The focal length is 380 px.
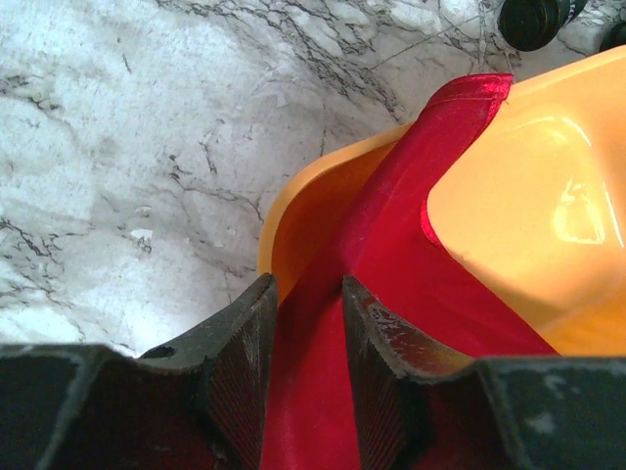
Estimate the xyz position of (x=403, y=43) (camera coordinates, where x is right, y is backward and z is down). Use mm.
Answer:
(55, -229, -116)

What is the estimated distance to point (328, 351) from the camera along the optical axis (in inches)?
6.27

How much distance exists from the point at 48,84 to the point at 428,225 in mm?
222

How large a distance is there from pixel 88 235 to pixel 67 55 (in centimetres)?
9.5

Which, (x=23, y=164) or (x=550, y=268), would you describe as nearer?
(x=23, y=164)

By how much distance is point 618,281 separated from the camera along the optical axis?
0.252 meters

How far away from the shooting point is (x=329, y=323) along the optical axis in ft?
0.522

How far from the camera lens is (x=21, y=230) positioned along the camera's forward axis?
0.198 meters

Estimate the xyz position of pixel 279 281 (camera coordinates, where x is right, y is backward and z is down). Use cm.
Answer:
(-1.4, -16.3, 1.9)

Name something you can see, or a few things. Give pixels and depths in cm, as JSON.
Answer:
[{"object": "storage basket", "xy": [576, 211], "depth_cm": 25.2}]

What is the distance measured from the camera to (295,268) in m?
0.179

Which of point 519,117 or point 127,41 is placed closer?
point 127,41

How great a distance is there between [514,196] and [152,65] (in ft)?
0.752

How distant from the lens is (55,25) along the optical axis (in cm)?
19.8

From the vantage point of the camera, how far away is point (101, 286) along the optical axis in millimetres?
205

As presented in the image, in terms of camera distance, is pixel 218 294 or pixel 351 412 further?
pixel 218 294

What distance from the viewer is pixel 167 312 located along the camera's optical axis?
8.31 inches

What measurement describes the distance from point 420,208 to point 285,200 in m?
0.094
